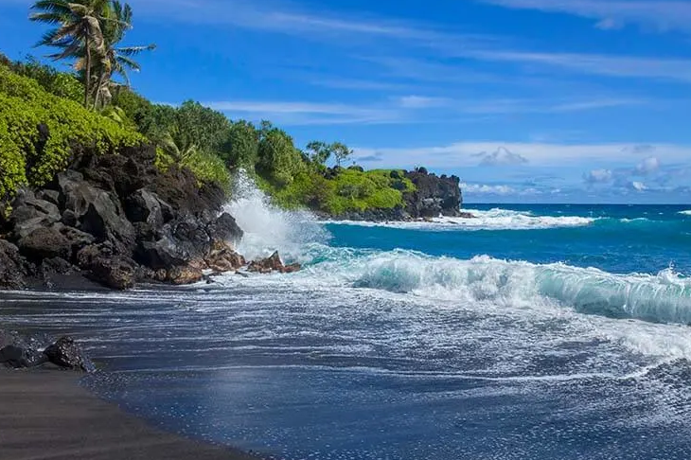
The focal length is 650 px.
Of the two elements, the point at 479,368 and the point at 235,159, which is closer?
the point at 479,368

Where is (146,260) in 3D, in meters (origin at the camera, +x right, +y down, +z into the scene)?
(-6.38, 0.98, 20.55)

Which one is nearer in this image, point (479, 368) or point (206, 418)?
point (206, 418)

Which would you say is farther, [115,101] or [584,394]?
[115,101]

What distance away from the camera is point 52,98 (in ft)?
86.2

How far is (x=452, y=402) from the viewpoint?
8.25m

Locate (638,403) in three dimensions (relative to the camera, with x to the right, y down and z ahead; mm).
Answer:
(3747, 2222, 8515)

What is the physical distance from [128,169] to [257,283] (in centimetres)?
727

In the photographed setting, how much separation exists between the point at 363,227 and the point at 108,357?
5532cm

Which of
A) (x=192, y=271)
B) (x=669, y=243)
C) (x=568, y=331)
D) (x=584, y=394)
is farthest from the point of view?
(x=669, y=243)

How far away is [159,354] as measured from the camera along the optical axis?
1033 cm

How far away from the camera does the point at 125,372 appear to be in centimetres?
921

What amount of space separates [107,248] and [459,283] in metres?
10.8

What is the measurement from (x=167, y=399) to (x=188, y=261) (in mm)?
13266

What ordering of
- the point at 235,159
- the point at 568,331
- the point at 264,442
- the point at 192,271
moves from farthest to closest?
1. the point at 235,159
2. the point at 192,271
3. the point at 568,331
4. the point at 264,442

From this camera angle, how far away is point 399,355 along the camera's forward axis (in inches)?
427

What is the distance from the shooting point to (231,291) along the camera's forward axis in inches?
733

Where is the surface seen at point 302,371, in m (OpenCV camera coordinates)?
(-0.63, 2.07, 9.53)

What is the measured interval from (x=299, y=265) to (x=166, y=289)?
744 cm

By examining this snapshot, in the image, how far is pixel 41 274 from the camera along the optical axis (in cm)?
1760

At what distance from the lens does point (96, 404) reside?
24.9 ft

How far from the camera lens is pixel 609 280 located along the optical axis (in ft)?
54.3

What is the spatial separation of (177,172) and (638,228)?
46.3m
